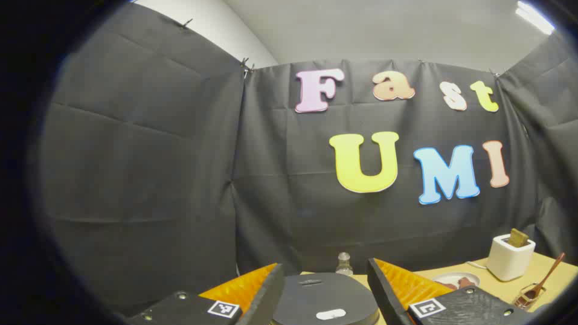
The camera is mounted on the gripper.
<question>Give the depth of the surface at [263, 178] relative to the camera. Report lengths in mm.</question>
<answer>1033 millimeters</answer>
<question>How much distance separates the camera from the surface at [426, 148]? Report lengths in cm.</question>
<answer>78 centimeters</answer>
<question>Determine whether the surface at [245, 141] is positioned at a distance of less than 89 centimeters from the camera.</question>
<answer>no</answer>
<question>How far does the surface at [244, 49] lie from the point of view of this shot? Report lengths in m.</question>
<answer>2.15 meters</answer>
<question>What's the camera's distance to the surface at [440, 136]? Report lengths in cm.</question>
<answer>76 centimeters</answer>
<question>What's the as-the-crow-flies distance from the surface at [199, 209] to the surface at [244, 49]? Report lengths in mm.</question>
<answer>2377 millimeters</answer>
